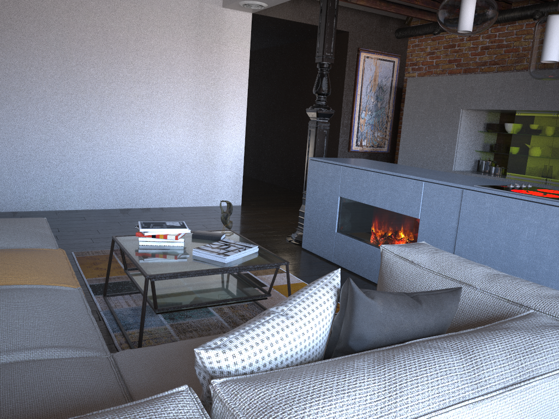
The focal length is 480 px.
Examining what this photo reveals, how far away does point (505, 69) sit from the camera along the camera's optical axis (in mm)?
5901

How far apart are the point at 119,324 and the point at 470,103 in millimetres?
4623

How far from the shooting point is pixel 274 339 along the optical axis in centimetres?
104

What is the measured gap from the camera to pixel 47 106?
16.6 ft

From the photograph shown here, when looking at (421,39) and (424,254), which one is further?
(421,39)

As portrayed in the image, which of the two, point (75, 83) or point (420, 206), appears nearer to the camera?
point (420, 206)

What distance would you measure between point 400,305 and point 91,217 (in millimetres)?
4511

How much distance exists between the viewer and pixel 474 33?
301cm

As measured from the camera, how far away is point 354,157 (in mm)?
7200

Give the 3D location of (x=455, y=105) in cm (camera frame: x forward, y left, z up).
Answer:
(570, -207, 127)

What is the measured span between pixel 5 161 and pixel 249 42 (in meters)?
3.11

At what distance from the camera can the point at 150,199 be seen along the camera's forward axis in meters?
5.81

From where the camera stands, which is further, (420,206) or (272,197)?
(272,197)

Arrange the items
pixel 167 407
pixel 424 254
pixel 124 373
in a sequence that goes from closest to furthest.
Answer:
pixel 167 407 < pixel 124 373 < pixel 424 254

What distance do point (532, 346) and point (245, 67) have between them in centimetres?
547

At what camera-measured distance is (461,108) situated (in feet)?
18.5

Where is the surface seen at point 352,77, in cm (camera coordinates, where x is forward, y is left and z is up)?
(690, -105, 192)

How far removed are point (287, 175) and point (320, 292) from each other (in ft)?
23.4

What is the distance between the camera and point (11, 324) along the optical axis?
5.22 feet

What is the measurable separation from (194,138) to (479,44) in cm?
383

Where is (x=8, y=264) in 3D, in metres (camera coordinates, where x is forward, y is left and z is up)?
(2.20, 1.23, -0.23)

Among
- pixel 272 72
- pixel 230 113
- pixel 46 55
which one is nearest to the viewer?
pixel 46 55

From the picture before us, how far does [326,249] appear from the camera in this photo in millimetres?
4094
